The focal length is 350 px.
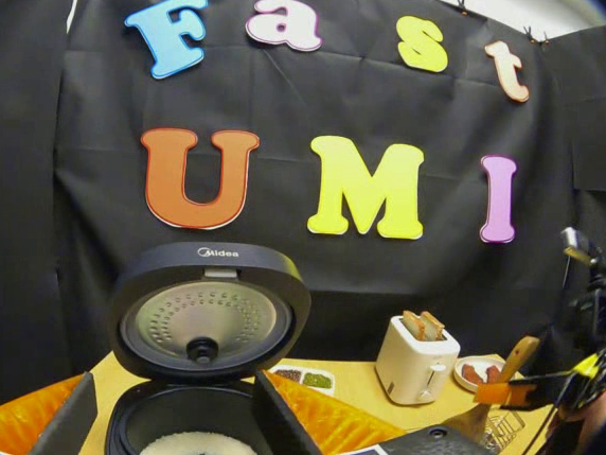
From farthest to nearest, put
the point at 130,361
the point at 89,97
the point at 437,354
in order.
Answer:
1. the point at 89,97
2. the point at 437,354
3. the point at 130,361

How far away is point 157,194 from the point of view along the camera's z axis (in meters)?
0.823

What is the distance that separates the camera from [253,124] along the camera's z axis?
0.864 meters

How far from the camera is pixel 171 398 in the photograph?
1.218ft

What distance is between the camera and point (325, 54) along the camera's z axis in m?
0.876

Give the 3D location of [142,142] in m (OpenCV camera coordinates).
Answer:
(-0.420, -0.268, 0.812)

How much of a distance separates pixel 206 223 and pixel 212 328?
0.524 metres

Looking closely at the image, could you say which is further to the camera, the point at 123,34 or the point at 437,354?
the point at 123,34

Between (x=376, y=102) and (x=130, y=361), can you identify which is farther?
(x=376, y=102)

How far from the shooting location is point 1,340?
0.560 m

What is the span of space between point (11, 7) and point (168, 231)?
86.9 centimetres

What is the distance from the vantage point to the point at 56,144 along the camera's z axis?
723 mm

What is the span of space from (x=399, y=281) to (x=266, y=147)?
562 mm

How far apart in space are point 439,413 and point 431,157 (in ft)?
2.485

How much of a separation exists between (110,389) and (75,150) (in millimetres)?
712

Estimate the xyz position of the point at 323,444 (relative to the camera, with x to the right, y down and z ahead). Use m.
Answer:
(0.014, 0.078, 0.089)

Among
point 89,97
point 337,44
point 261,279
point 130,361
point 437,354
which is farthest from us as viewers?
point 337,44

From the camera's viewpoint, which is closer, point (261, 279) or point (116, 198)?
point (261, 279)

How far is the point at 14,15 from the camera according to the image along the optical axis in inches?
18.52

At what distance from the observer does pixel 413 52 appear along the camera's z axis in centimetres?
91.8

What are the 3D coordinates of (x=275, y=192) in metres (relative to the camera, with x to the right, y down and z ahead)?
(-0.069, -0.103, 0.884)

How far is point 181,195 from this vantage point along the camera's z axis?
837mm

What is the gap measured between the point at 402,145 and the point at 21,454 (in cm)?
102.4
